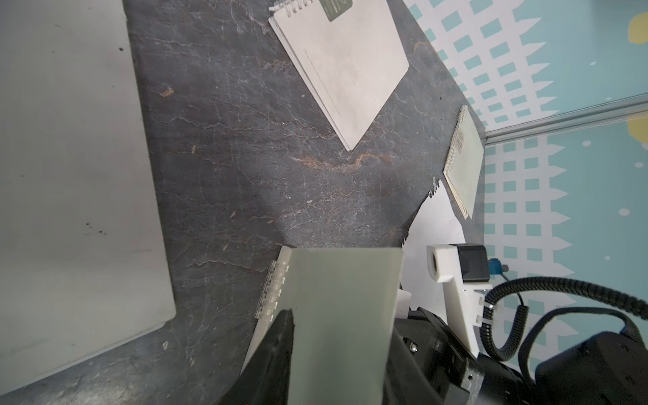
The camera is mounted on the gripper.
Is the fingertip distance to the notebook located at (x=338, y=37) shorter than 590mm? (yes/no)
yes
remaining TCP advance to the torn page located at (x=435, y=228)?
283mm
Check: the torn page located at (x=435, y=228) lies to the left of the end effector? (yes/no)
no
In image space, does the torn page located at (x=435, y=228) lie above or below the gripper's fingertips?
above
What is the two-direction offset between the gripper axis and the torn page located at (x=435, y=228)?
199mm right; 148mm down
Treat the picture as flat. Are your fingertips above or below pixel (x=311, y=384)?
above
